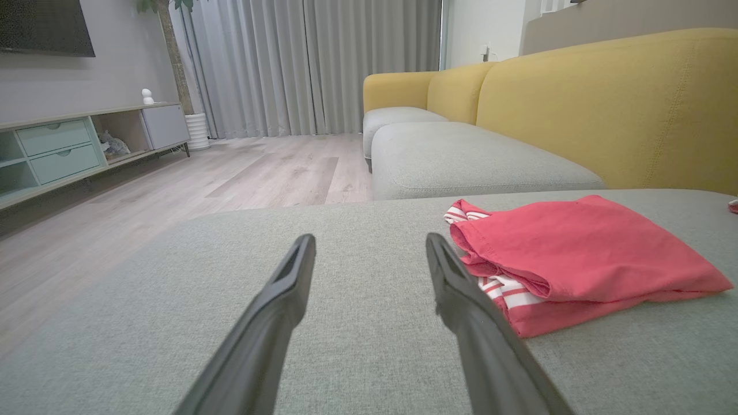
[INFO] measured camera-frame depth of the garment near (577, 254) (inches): 9.9
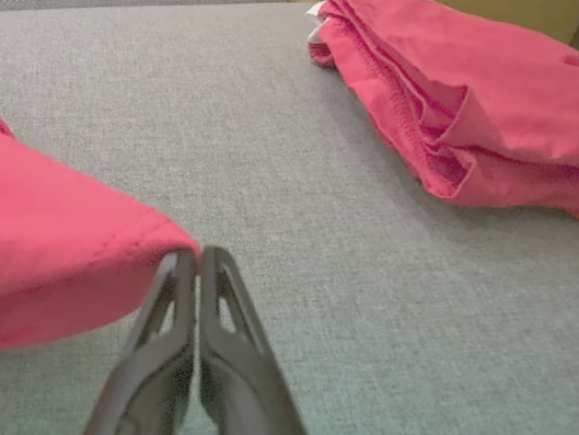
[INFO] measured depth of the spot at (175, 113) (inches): 10.1
